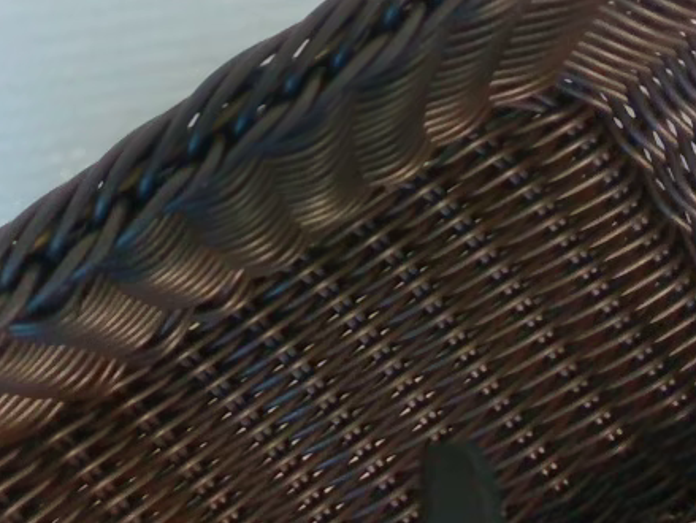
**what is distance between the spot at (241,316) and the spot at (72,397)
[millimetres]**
~55 millimetres

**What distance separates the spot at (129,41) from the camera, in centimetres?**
Looks like 23.7 centimetres.

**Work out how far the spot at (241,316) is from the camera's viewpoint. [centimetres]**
Roughly 24.8 centimetres from the viewpoint.

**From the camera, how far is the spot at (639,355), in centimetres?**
Maybe 26.5 centimetres.

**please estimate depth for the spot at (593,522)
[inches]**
10.6 inches.

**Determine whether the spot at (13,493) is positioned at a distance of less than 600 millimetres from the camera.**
Yes

